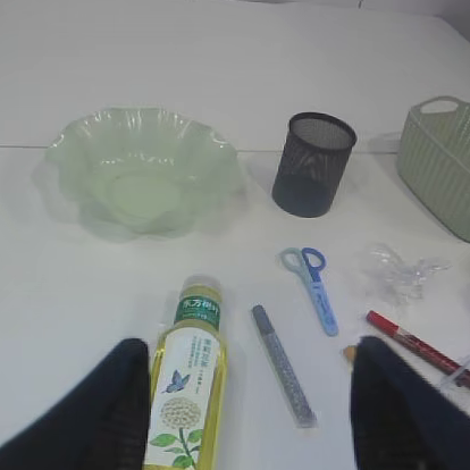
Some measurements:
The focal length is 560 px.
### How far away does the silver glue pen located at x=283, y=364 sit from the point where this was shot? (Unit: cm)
Roughly 51.4 centimetres.

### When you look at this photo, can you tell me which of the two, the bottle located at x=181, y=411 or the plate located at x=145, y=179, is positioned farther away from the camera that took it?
The plate.

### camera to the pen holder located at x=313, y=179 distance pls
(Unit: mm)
Roughly 663 millimetres.

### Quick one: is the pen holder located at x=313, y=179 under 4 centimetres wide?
Nope.

